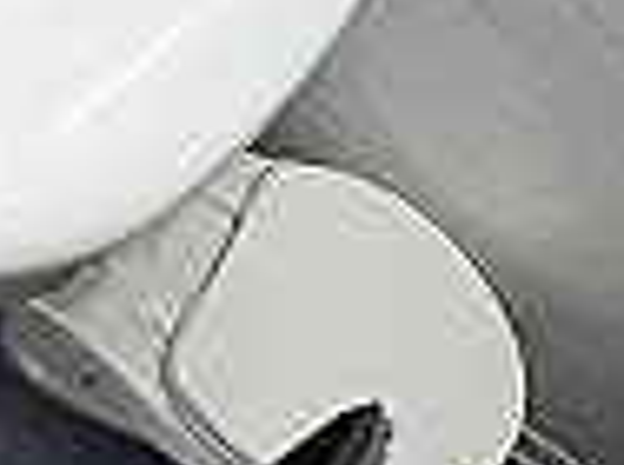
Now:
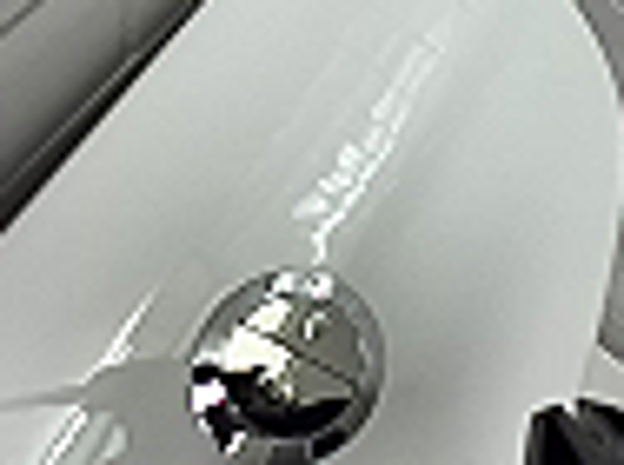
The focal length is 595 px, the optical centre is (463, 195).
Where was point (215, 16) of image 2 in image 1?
out of view
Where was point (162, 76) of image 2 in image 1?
out of view
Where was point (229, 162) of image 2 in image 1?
out of view
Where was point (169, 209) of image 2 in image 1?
out of view
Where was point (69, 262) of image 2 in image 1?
out of view
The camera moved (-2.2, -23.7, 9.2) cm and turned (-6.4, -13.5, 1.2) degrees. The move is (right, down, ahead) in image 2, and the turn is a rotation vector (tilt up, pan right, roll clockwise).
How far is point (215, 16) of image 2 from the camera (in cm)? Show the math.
Match in image 1: out of view, so can't triangulate
Depth ≈ 21.4 cm
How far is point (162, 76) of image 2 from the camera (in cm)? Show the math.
Match in image 1: out of view, so can't triangulate
Depth ≈ 20.0 cm
